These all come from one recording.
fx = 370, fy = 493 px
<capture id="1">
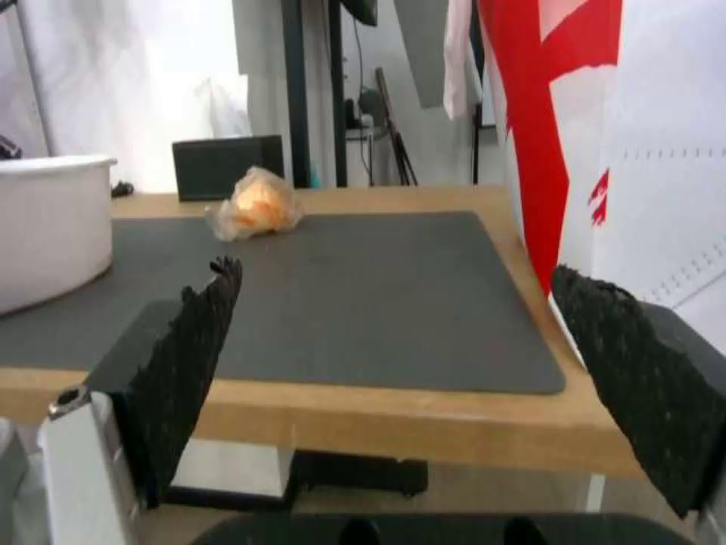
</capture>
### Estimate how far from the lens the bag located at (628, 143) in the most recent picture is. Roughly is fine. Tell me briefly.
I'd say 197 millimetres.

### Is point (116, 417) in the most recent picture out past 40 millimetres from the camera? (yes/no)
Yes.

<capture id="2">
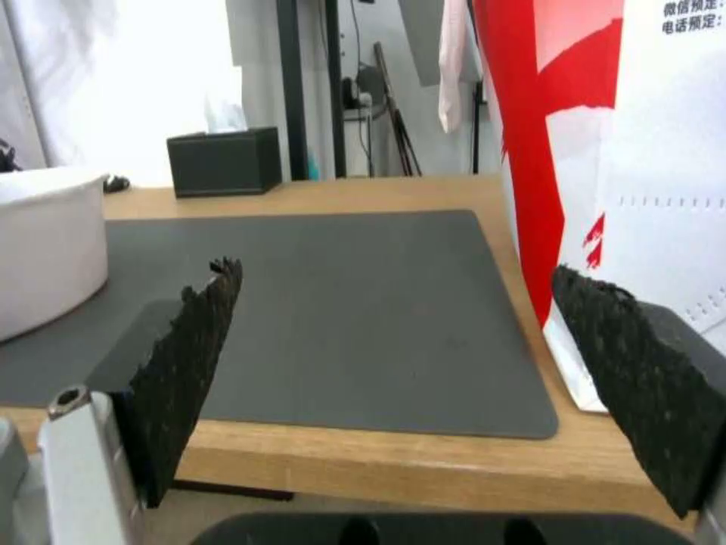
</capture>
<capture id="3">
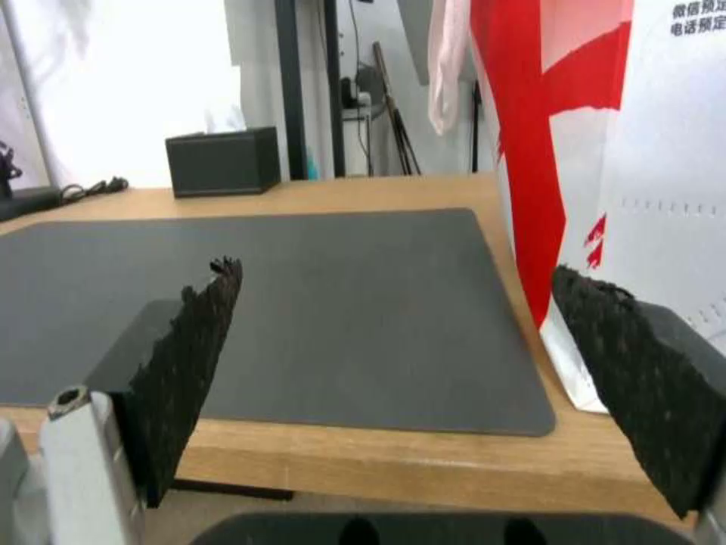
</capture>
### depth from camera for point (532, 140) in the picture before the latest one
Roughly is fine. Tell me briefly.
Looks like 232 millimetres.

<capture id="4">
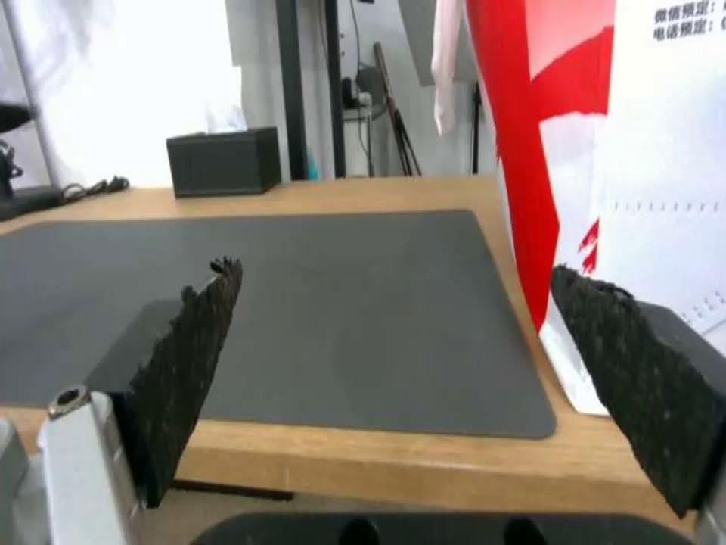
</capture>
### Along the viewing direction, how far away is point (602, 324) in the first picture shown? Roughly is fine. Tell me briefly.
The depth is 99 millimetres.

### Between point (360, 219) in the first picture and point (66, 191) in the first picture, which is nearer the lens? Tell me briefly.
That's point (66, 191) in the first picture.

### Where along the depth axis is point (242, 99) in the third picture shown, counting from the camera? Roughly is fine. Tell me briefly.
891 millimetres or so.

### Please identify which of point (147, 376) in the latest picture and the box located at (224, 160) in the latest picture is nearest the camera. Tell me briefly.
Point (147, 376) in the latest picture, I think.

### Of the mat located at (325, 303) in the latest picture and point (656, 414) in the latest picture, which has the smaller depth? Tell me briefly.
Point (656, 414) in the latest picture, it seems.

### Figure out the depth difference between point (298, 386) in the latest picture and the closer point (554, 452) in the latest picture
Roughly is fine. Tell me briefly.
It's 62 millimetres deeper.

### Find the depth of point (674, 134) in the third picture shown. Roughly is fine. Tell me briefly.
Looks like 180 millimetres.

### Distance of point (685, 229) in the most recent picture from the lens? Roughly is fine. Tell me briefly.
The depth is 188 millimetres.

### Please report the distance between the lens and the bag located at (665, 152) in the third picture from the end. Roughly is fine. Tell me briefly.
Somewhere near 182 millimetres.

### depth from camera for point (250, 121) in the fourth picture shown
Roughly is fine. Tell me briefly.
Roughly 929 millimetres.

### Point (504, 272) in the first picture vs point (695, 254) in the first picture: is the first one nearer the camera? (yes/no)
No.

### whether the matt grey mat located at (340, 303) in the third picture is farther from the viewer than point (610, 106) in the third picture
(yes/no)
Yes.

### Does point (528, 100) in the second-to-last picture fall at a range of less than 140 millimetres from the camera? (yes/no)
No.

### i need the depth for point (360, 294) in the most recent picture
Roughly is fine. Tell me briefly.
Maybe 383 millimetres.

